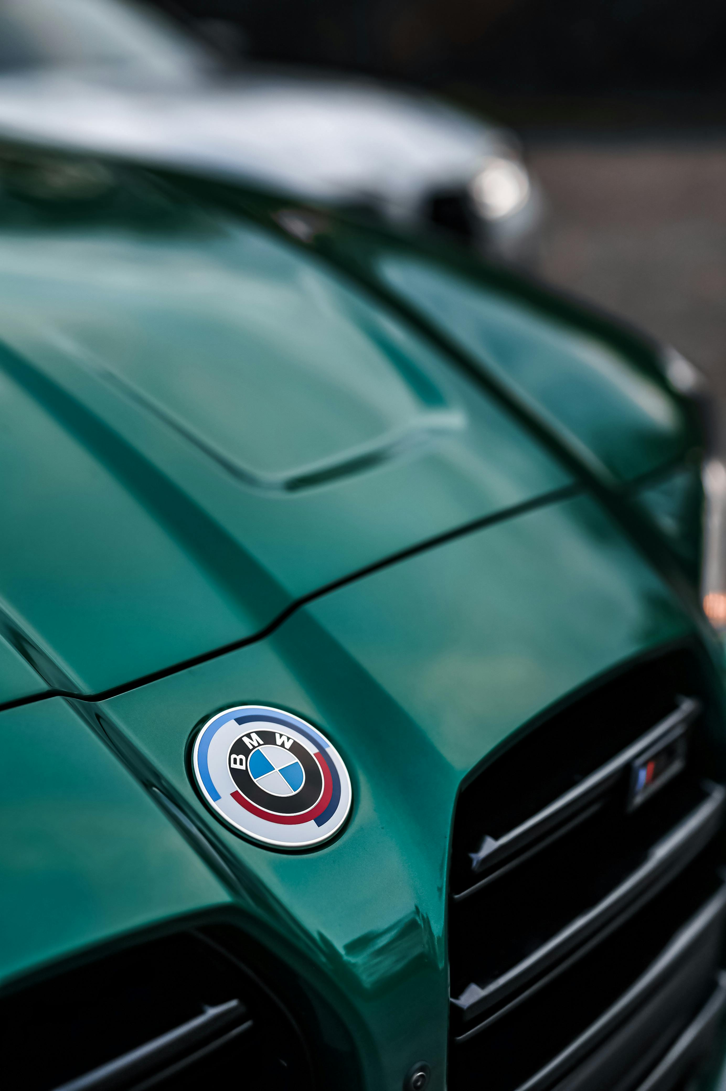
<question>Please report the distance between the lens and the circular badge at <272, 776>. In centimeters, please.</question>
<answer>73.6 centimeters</answer>
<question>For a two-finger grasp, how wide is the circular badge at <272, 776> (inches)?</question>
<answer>3.1 inches</answer>
